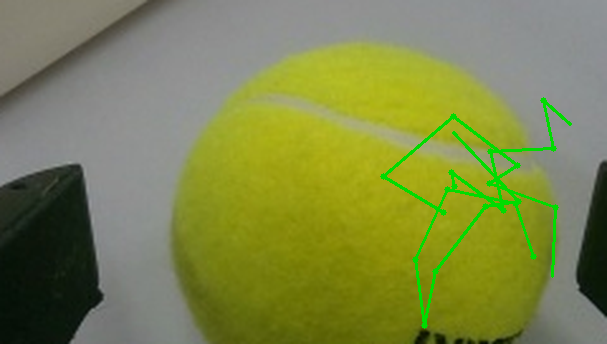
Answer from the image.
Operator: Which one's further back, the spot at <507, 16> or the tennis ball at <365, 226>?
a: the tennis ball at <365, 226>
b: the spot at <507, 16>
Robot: b: the spot at <507, 16>
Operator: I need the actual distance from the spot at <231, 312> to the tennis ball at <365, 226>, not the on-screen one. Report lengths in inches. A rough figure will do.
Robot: 1 inch
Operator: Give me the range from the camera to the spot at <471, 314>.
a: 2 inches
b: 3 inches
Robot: b: 3 inches
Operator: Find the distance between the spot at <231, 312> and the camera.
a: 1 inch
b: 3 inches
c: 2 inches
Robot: b: 3 inches
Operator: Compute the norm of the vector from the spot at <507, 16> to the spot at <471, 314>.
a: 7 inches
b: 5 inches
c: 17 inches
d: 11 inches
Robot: b: 5 inches
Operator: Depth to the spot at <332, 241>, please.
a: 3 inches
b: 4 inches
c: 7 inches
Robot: a: 3 inches
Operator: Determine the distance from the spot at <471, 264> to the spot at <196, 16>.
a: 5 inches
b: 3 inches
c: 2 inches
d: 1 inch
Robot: a: 5 inches
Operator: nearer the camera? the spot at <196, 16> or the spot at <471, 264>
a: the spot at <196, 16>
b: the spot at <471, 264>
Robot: b: the spot at <471, 264>
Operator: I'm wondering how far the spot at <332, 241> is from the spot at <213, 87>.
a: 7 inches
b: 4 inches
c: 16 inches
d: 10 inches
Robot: b: 4 inches
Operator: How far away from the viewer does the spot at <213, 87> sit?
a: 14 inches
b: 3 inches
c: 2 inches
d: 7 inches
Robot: d: 7 inches
